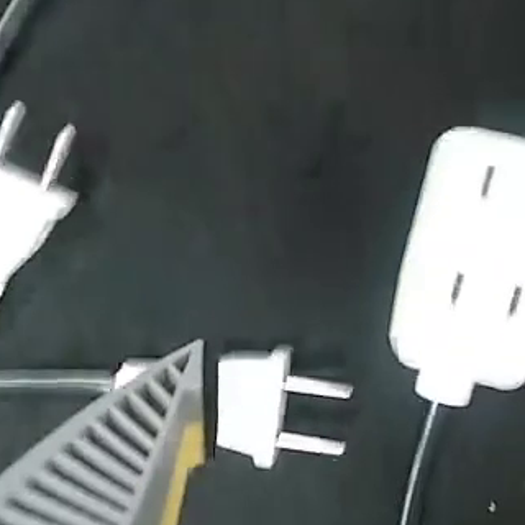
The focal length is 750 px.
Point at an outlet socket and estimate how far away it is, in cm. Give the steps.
Location: (496, 250)
Endpoints: (449, 406), (522, 138)
Apparent size = sqrt((522 - 449)^2 + (406 - 138)^2) = 278 px
Real size: about 5.7 cm
Distance = focal length * real size / apparent size = 750 * 5.7 / 278 = 15.4 cm
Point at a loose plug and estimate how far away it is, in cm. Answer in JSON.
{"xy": [264, 410], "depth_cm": 16.2}
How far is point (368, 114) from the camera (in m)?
0.165
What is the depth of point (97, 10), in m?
0.168
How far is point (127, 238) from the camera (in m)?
0.170
